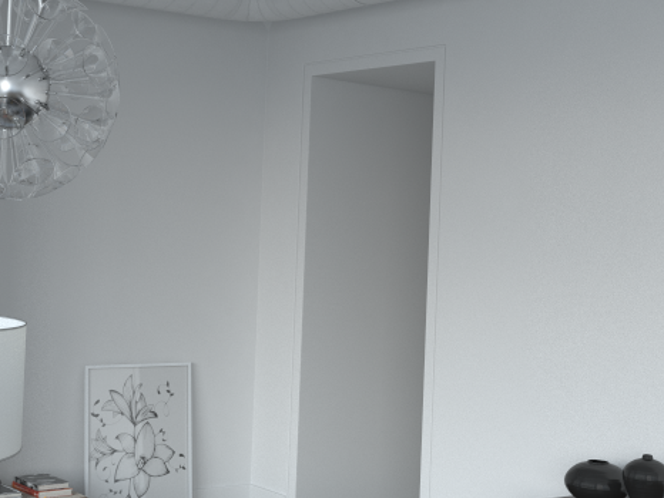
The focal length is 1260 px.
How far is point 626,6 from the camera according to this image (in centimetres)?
515

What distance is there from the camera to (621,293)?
515 centimetres

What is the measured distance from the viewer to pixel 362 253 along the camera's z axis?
701 cm

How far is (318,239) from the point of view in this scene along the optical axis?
6811mm

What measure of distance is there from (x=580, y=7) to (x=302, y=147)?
1924 mm

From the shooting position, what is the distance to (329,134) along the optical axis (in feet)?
22.4

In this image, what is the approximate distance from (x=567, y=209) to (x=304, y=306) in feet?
6.08

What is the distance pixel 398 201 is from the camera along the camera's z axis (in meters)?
7.16

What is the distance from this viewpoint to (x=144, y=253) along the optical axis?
659cm

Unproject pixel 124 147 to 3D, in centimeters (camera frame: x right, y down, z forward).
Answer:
(-108, -53, 649)

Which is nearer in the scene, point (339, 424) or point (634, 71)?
point (634, 71)

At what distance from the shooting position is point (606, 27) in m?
5.23

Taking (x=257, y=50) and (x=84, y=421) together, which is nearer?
(x=84, y=421)

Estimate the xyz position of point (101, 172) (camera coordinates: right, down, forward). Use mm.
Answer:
(-1181, -391, 6411)

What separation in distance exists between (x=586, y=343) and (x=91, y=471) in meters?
2.60

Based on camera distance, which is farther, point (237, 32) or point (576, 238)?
point (237, 32)

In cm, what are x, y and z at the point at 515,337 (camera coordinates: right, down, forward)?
(78, 38, 558)

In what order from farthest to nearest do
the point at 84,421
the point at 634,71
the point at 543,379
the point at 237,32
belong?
the point at 237,32 → the point at 84,421 → the point at 543,379 → the point at 634,71

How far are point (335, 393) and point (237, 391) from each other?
545mm

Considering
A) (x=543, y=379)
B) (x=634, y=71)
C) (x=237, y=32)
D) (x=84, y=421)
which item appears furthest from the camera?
(x=237, y=32)

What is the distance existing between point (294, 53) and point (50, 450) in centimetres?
247

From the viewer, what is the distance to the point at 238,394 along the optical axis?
7009 millimetres

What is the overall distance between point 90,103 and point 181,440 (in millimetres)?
1851
